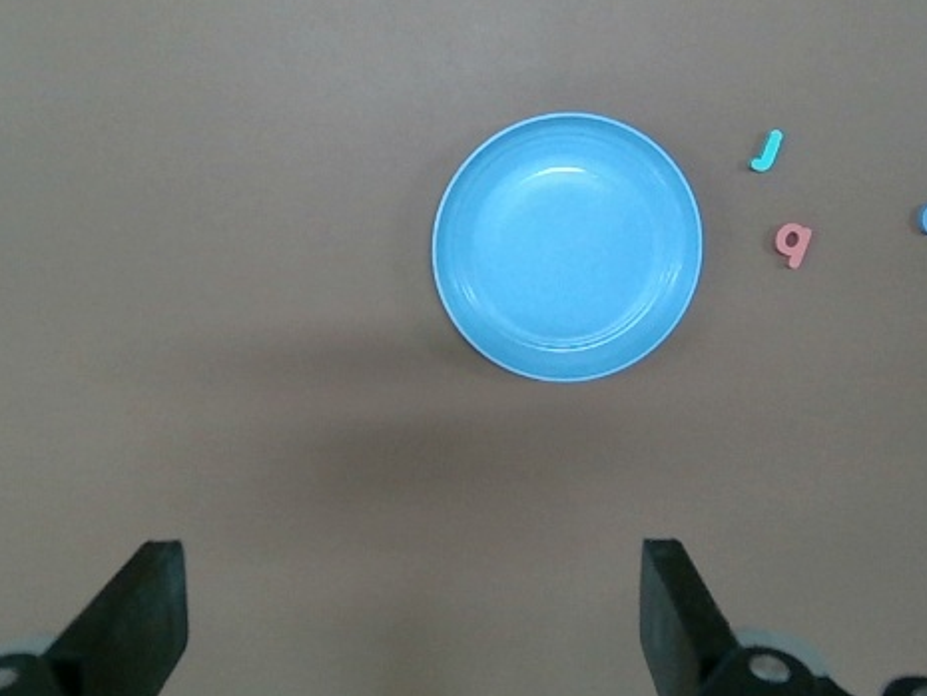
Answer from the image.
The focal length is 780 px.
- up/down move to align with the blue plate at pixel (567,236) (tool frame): Up: 4.6cm.
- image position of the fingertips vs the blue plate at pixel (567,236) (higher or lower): Lower.
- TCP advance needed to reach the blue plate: 42.5cm.
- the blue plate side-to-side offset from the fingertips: Right: 8.7cm.
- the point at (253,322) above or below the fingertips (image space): Above.
